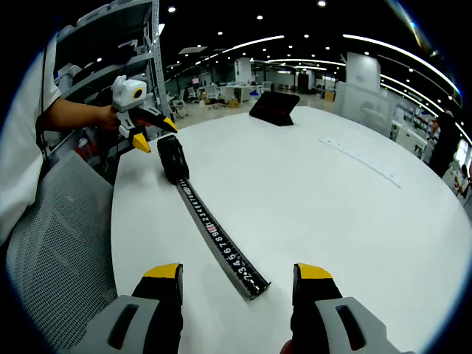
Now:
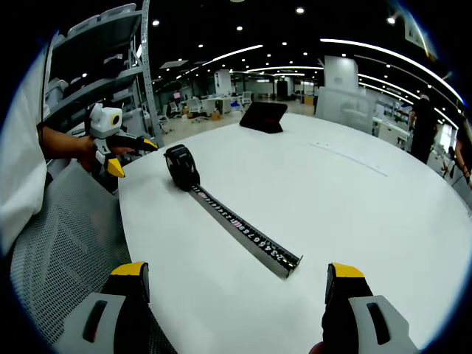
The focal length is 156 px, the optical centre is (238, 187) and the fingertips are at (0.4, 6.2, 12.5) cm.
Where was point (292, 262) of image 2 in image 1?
[260, 285]
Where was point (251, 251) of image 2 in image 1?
[219, 262]
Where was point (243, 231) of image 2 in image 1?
[215, 239]
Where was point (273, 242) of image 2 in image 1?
[244, 257]
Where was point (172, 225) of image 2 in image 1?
[152, 220]
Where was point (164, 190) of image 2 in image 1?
[154, 181]
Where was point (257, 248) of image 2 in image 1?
[224, 261]
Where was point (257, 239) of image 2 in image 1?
[228, 250]
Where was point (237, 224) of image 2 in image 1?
[211, 229]
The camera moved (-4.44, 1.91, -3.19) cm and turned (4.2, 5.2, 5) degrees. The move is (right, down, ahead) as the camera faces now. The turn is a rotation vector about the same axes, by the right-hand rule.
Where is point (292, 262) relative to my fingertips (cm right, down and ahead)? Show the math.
In image 1: (260, 285)
Lens distortion: too large to triangulate
Depth by eye ≈ 15.7 cm
Right of the camera ≈ 6.3 cm
Down from the camera ≈ 8.6 cm
Offset = (right, down, depth) - fingertips = (6.3, 8.6, 15.7) - (0.4, 6.2, 12.5) = (5.9, 2.4, 3.2) cm
Between the fingers? no
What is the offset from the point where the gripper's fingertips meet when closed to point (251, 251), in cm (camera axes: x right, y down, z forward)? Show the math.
In image 1: (219, 262)
Lens distortion: small
Without the rotation = (219, 262) rotated by (-4.2, -5.2, -5) degrees = (211, 280)
Disparity in x = 211 - 251 = -40 px
Pixels from centre = 211 - 238 = -27 px
Depth = (focal length * move right - pixels from centre * move ahead) / disparity = (156 * (-4.44) - (-27) * (-3.19)) / (-40) = (-692.64 - 86.13) / (-40) = -778.77 / (-40) = 19.5 cm
Right of the camera ≈ 1.7 cm
Down from the camera ≈ 8.6 cm
Offset = (right, down, depth) - fingertips = (1.7, 8.6, 19.5) - (0.4, 6.2, 12.5) = (1.3, 2.4, 7.0) cm
Between the fingers? no
